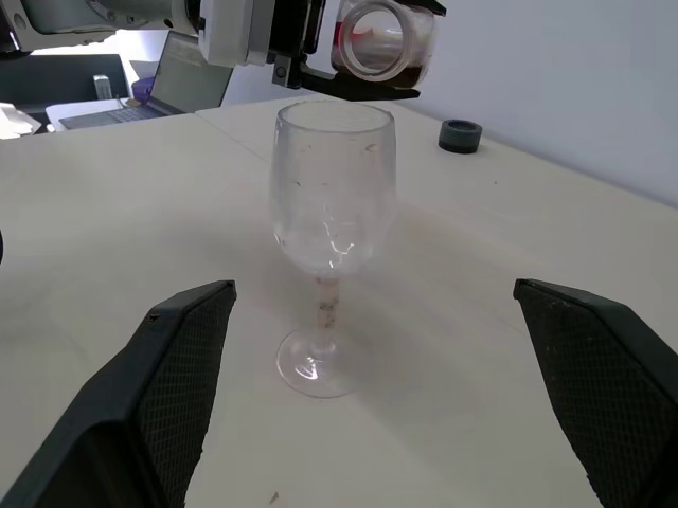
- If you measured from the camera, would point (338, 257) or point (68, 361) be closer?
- Point (338, 257)
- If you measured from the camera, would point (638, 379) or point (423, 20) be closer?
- Point (638, 379)
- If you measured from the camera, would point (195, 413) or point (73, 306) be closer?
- Point (195, 413)
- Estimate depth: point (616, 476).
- ~6.8cm
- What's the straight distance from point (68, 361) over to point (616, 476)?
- ~34.1cm
